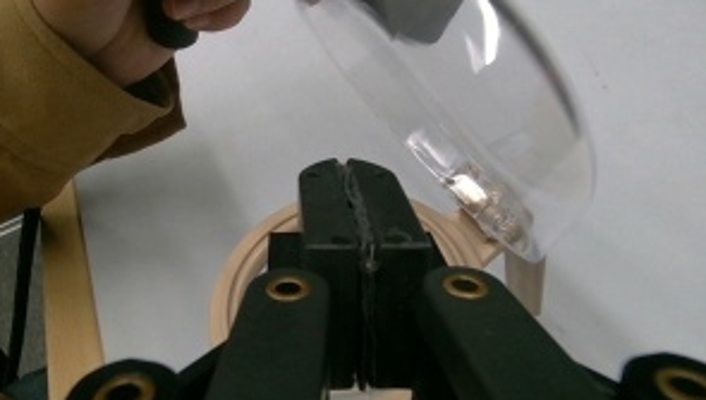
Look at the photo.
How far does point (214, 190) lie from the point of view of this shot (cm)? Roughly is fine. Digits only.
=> 31
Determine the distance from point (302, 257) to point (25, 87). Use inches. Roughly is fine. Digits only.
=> 7
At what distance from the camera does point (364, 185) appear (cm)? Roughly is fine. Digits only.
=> 10
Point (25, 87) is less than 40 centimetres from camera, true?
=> yep
